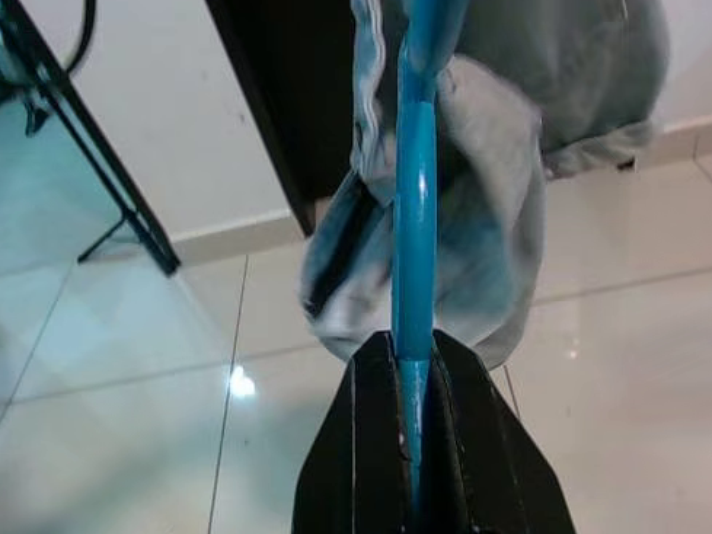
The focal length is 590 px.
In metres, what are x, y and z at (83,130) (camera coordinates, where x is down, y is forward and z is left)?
(-0.300, 1.297, 0.597)

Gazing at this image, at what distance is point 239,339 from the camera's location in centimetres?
119.2

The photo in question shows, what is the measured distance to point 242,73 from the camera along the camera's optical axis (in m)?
1.122

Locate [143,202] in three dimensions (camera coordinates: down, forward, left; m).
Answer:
(-0.141, 1.300, 0.467)

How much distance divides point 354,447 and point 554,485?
0.084 feet

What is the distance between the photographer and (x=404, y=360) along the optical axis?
0.294ft

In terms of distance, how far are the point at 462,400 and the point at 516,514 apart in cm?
1.6

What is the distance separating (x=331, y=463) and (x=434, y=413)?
0.015m

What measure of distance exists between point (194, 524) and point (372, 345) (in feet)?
3.125

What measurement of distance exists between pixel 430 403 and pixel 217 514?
96.0cm

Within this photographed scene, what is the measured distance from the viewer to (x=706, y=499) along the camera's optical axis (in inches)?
31.76

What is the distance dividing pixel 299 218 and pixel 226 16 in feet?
1.506

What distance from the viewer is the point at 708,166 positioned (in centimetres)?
119.3

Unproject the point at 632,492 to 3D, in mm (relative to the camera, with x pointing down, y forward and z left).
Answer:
(322, 834, -394)

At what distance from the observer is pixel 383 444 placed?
0.072m

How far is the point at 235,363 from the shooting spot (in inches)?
45.22

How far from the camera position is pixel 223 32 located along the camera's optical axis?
1.053 m

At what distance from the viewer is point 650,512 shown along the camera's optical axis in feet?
2.669

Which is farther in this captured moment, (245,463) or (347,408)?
(245,463)
